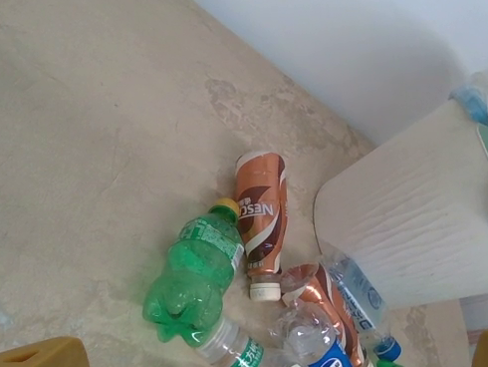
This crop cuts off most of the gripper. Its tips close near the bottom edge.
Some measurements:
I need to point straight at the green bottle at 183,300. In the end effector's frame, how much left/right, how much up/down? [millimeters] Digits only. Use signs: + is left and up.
72, -123
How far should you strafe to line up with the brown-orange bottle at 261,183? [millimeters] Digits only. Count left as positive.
17
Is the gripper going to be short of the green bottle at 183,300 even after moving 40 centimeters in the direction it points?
no
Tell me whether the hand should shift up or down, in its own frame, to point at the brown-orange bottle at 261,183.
down
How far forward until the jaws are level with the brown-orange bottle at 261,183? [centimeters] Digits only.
32.5
